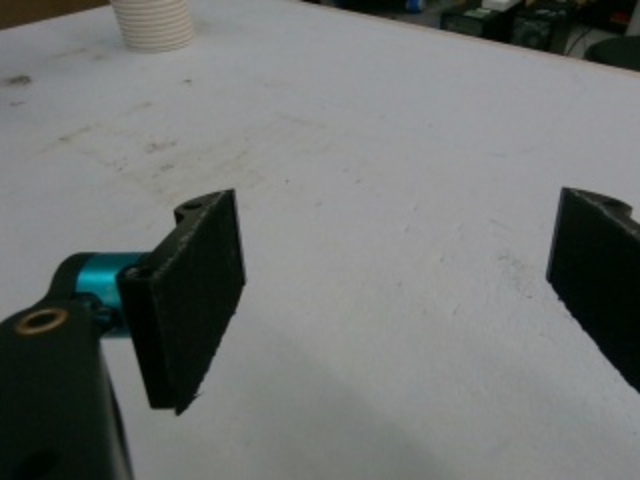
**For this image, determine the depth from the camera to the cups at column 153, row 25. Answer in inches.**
17.7 in

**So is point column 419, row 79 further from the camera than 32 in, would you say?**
No

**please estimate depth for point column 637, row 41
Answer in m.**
1.011 m

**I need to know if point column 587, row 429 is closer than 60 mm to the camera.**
No

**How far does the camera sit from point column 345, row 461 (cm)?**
14.9 cm

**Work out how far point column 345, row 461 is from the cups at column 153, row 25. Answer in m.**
0.454 m

